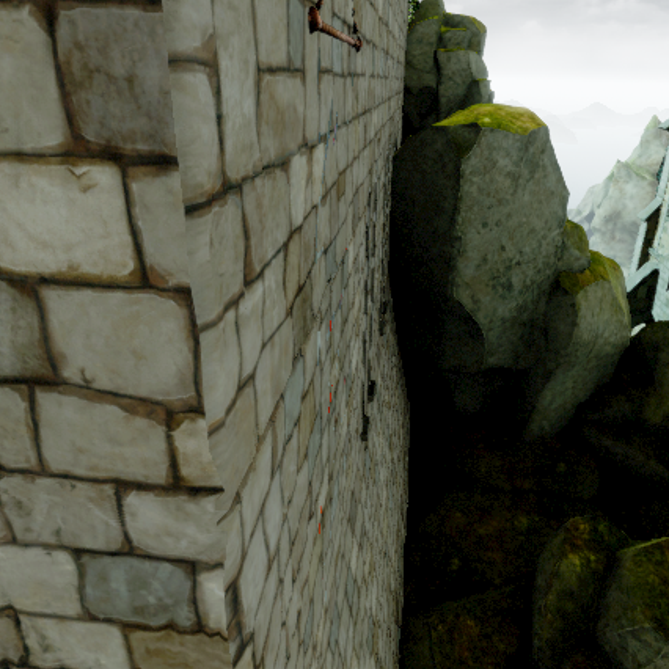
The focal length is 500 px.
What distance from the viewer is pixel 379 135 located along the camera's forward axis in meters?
6.90

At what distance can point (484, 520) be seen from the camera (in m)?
12.0

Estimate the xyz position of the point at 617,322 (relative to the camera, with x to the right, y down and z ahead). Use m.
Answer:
(7.23, -0.33, 12.40)

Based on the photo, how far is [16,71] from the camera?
121cm

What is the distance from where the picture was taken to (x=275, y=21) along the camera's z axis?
5.92ft

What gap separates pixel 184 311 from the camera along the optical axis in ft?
4.78

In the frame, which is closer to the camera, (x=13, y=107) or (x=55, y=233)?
(x=13, y=107)

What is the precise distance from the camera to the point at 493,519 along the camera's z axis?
12065 millimetres

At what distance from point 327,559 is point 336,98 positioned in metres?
3.86

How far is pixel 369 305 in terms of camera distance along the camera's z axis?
24.7ft

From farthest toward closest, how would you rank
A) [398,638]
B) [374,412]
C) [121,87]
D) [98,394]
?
[398,638] > [374,412] > [98,394] > [121,87]

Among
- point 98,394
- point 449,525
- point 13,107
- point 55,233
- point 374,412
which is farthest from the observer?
point 449,525

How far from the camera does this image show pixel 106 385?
163 centimetres

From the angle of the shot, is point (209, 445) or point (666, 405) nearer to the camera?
point (209, 445)

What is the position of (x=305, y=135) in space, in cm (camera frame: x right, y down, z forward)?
(-14, -102, 246)

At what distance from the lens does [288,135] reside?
7.10ft

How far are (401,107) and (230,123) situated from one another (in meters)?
13.6

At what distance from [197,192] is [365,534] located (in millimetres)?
6768

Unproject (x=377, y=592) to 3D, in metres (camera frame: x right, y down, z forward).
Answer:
(0.68, 3.78, 8.00)

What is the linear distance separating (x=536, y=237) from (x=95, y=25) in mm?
11034

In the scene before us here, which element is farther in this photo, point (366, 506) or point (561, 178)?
point (561, 178)

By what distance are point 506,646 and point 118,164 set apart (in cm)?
1027

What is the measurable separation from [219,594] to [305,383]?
1.26m
